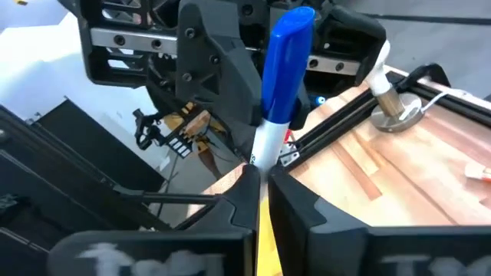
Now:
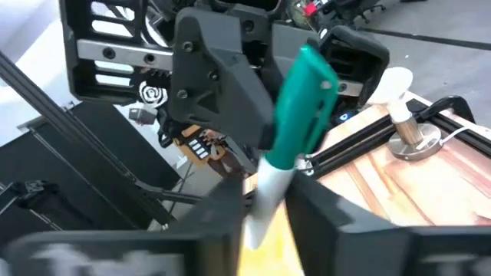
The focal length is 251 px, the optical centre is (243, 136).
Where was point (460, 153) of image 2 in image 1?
[442, 119]
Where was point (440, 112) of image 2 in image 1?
[418, 80]
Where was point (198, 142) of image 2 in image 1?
[178, 141]
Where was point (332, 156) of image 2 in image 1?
[316, 137]
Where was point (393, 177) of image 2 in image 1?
[379, 150]
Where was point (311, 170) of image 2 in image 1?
[297, 153]
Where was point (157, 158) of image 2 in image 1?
[138, 162]
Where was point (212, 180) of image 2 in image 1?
[197, 178]
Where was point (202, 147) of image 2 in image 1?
[183, 145]
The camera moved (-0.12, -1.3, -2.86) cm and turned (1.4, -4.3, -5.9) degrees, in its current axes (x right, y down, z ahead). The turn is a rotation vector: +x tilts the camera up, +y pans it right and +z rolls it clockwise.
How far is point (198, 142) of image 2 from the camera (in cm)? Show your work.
Same point in image 1: (178, 141)
Lens distortion: small
Without the rotation = (178, 141) rotated by (-1.4, 4.3, 5.9) degrees = (197, 141)
Shift in x = 197 - 198 = -1 px, too small to triangulate
Depth ≈ 191.2 cm
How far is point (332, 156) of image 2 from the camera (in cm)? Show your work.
Same point in image 1: (316, 137)
Lens distortion: small
Without the rotation = (316, 137) rotated by (-1.4, 4.3, 5.9) degrees = (336, 152)
Shift in x = 336 - 332 = 4 px, too small to triangulate
Depth ≈ 65.5 cm
